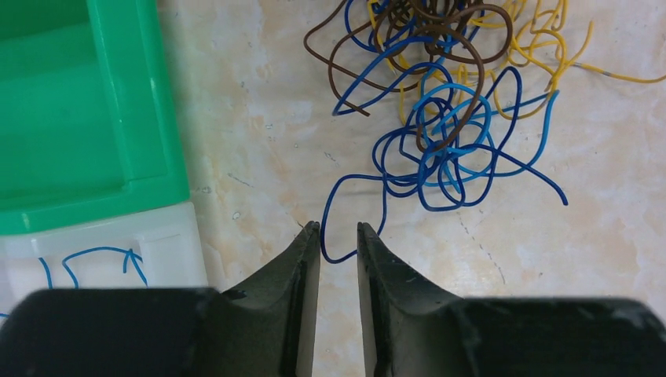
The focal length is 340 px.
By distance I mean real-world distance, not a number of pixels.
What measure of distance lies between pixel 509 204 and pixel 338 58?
0.122 meters

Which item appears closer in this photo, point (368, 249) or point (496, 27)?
point (368, 249)

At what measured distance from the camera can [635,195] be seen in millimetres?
173

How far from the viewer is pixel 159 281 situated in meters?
0.173

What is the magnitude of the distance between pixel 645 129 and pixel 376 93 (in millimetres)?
135

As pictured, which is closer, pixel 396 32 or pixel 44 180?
pixel 396 32

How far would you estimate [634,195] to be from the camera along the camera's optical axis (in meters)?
0.173

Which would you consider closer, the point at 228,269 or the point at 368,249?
the point at 368,249

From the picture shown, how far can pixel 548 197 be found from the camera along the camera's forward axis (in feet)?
0.588

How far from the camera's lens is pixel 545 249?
0.603ft

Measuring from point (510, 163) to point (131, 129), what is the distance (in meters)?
0.193

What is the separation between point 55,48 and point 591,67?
0.302m

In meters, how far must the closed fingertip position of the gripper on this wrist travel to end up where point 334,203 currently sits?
0.049

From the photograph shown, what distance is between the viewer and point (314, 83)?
0.188m

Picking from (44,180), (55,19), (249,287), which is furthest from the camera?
(44,180)

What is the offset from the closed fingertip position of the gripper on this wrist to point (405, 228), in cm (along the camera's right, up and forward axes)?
(3.8, -0.3, 4.4)

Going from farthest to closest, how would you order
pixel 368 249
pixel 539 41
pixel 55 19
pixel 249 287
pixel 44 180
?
pixel 44 180 > pixel 55 19 > pixel 539 41 > pixel 368 249 > pixel 249 287

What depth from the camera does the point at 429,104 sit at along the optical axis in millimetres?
178

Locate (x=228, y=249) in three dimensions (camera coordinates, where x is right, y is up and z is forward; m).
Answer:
(-0.069, -0.038, 0.213)

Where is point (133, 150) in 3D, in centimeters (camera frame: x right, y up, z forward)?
(-9.9, 1.8, 16.3)

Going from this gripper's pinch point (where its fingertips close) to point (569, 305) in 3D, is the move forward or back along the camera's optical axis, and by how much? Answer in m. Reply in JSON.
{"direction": "back", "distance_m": 0.116}

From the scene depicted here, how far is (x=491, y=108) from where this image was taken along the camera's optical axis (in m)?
0.173

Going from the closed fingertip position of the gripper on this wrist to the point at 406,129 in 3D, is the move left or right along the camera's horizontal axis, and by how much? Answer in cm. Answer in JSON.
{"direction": "right", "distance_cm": 3.7}

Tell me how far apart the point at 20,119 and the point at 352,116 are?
0.217 m

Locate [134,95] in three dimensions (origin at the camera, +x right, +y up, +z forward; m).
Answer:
(-0.099, 0.045, 0.163)

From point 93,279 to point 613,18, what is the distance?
0.339 m

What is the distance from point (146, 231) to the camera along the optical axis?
16.7 cm
